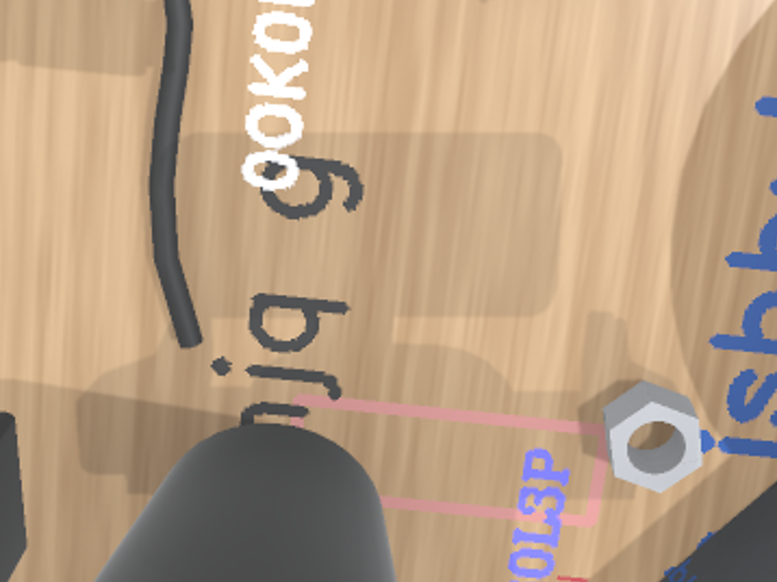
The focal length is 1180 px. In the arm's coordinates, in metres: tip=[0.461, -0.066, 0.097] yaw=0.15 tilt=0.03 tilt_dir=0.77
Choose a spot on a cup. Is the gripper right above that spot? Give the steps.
Cup: at (250, 557)
Where the gripper would land: (426, 101)
Error right in the image: about -0.029 m
Error up in the image: about -0.066 m
Image right, in the arm's axes = (cos(yaw), sin(yaw)) = (cos(0.15), sin(0.15)) = (0.989, 0.149)
Image up, in the arm's axes = (-sin(yaw), cos(yaw)) = (-0.149, 0.989)
Move = error right * image right + error up * image up = -0.029 * (0.989, 0.149) + (-0.066) * (-0.149, 0.989) = (-0.019, -0.070) m
New position = tip + move = (0.461, -0.066) + (-0.019, -0.070) = (0.442, -0.136) m
Distance to move = sqrt((-0.019)^2 + (-0.070)^2) = 0.073 m
Lined up (within 0.02 m)? 0.073 >= 0.02, so no
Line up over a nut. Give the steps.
Nut: at (665, 457)
Where the gripper would land: (426, 101)
Error right in the image: about 0.054 m
Error up in the image: about -0.079 m
Image right, in the arm's axes = (cos(yaw), sin(yaw)) = (cos(0.15), sin(0.15)) = (0.989, 0.149)
Image up, in the arm's axes = (-sin(yaw), cos(yaw)) = (-0.149, 0.989)
Move = error right * image right + error up * image up = 0.054 * (0.989, 0.149) + (-0.079) * (-0.149, 0.989) = (0.065, -0.070) m
New position = tip + move = (0.461, -0.066) + (0.065, -0.070) = (0.526, -0.136) m
Distance to move = sqrt(0.065^2 + (-0.070)^2) = 0.096 m
Lined up before moving (within 0.02 m)? 0.096 >= 0.02, so no
